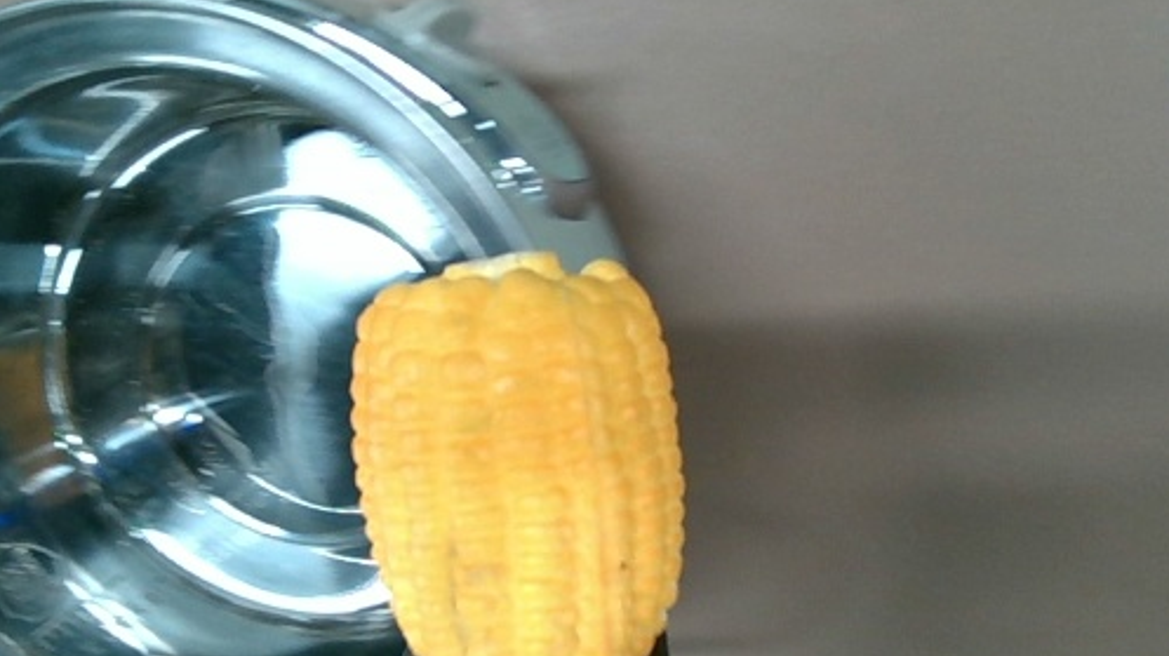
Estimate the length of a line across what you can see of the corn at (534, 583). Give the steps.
Actual span ≈ 4.3 cm
Opposite edges: (390, 601), (680, 566)
Apparent span = √((680 - 390)² + (601 - 566)²) = 292 px
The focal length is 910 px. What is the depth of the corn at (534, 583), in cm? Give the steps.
Distance from the camera = focal length × actual span / apparent span = 910 × 4.3 / 292 = 13.4 cm
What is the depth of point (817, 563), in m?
0.373
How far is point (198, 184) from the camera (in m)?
0.329
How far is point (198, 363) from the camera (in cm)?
35.3
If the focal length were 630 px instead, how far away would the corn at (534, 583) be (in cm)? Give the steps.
Distance from the camera = focal length × actual span / apparent span = 630 × 4.3 / 292 = 9.3 cm
